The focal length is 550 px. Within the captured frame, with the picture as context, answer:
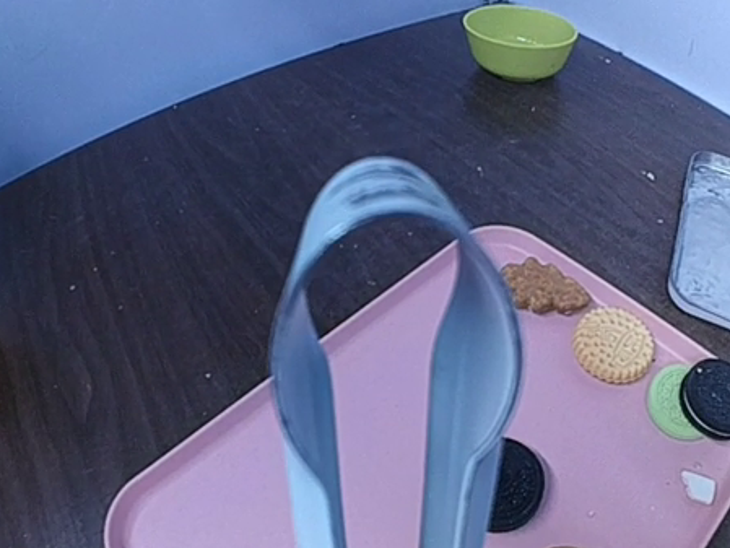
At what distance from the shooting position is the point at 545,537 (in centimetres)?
22.5

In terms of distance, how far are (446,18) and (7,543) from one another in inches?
26.71

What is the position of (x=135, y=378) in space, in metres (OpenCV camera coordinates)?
(-0.137, 0.061, 0.306)

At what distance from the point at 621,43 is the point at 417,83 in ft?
0.92

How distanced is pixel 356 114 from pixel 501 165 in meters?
0.14

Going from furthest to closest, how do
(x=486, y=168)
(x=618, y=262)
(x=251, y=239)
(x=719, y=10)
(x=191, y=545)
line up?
1. (x=719, y=10)
2. (x=486, y=168)
3. (x=251, y=239)
4. (x=618, y=262)
5. (x=191, y=545)

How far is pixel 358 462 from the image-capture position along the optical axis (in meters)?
0.26

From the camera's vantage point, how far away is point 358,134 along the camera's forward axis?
0.46m

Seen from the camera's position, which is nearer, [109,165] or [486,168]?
[486,168]

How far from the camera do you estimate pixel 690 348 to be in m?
0.28

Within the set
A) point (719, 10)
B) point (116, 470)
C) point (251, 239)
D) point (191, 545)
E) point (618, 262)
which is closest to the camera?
point (191, 545)

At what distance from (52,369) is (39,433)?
0.152ft

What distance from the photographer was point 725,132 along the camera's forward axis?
443mm

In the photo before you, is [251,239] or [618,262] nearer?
[618,262]

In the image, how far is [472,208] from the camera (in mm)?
383

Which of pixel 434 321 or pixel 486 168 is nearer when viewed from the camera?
pixel 434 321

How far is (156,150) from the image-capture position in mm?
472

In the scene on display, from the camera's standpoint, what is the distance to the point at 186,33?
54.3 cm

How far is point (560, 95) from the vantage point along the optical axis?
1.602ft

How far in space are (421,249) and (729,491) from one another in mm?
237

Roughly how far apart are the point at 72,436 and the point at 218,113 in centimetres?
33.6

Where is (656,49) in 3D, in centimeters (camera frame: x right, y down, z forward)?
(33.1, -26.0, 53.7)

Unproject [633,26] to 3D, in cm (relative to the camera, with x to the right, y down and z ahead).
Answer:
(31.2, -29.3, 55.1)
